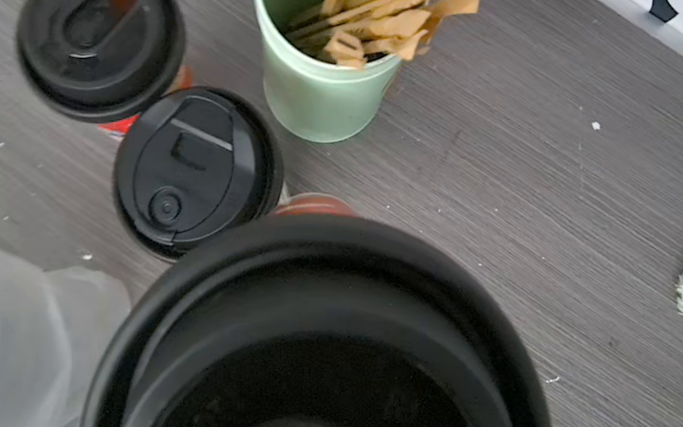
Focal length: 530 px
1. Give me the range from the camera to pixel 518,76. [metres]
0.490 metres
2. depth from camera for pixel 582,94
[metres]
0.494 metres
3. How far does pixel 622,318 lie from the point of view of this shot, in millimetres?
468 millimetres
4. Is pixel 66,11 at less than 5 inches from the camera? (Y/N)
N
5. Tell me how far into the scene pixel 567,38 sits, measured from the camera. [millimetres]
501 millimetres
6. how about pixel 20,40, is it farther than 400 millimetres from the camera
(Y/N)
N
